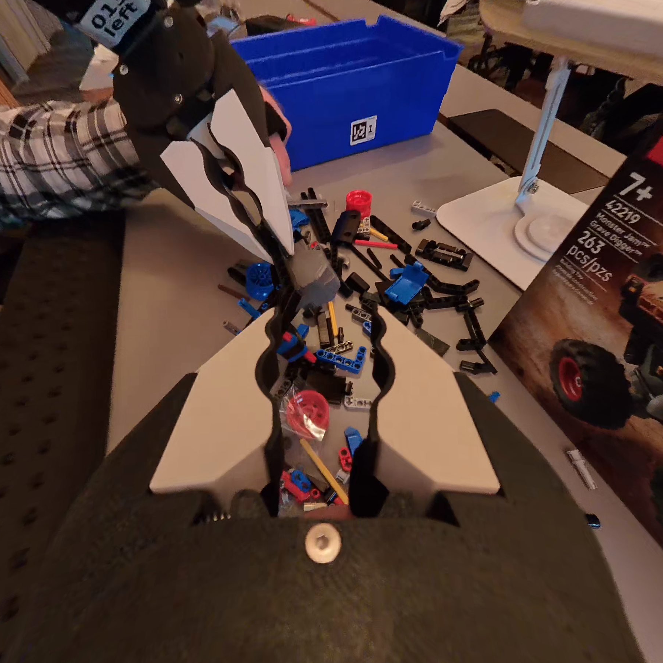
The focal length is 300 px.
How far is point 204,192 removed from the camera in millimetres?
193

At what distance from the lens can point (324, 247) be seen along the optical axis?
1.083 feet

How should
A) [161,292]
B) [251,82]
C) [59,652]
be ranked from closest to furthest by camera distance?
[59,652]
[251,82]
[161,292]

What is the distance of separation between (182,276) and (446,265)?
280 millimetres

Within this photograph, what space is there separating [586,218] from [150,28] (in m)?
0.276

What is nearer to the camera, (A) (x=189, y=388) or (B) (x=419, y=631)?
(B) (x=419, y=631)

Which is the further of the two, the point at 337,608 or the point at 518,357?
the point at 518,357

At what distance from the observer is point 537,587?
45 millimetres

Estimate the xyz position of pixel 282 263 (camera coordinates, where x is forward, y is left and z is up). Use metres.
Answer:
(0.194, 0.032, 0.045)

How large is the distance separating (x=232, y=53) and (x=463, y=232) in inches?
10.60

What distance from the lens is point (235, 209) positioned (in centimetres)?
19.3

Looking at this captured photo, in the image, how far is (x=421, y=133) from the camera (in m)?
0.476

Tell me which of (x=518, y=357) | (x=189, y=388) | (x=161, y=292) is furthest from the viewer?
(x=161, y=292)

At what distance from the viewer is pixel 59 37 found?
3.727 m

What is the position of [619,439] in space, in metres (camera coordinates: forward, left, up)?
(0.179, -0.172, -0.064)

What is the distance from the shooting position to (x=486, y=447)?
7.0cm

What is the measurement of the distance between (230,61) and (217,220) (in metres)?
0.093

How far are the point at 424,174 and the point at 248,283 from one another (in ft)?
0.988

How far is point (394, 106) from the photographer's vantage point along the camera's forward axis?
1.373 ft

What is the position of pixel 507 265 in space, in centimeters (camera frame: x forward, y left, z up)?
(31.0, -18.1, 6.8)

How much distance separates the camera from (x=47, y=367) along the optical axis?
0.234 meters

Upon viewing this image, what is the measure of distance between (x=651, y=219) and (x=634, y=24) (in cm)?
14.5

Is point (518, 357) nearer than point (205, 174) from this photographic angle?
No
